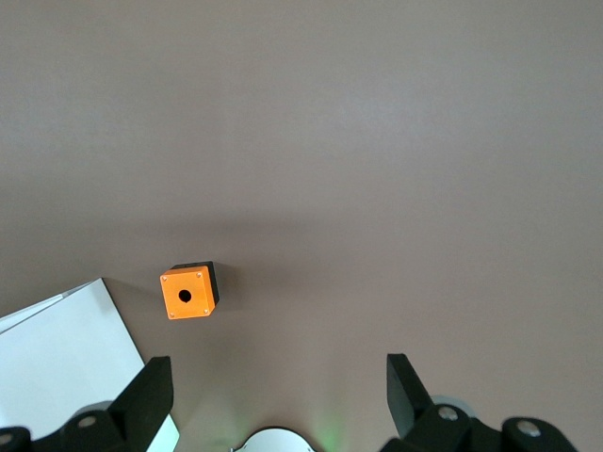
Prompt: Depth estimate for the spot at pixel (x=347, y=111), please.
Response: 589 millimeters.

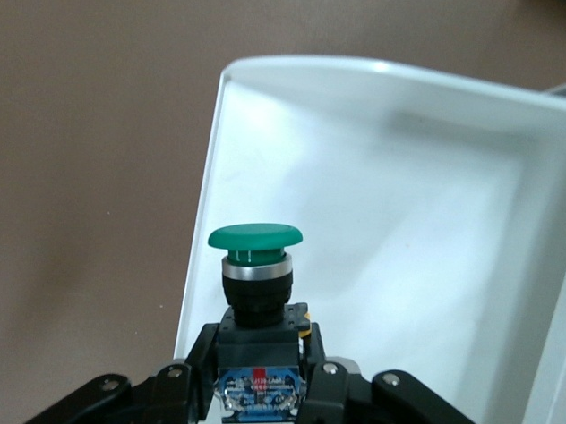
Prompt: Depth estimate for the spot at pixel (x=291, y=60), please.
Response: 264 millimeters.

